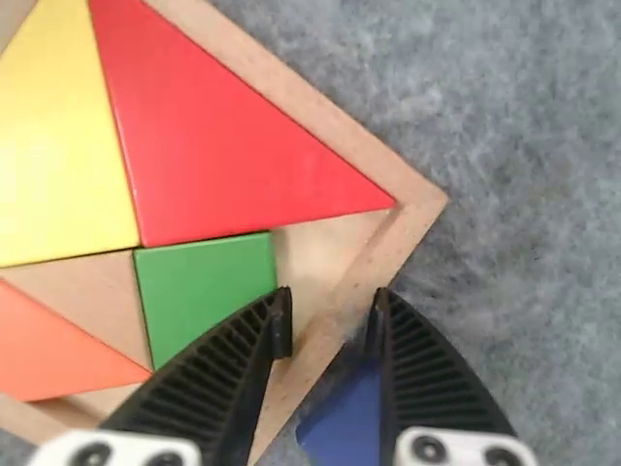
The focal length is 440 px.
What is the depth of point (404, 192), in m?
0.125
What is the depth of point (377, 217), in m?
0.131
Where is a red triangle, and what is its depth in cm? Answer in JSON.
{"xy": [222, 146], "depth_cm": 11.5}
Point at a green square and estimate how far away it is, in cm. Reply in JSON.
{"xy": [203, 291], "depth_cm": 12.0}
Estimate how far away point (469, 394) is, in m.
0.087
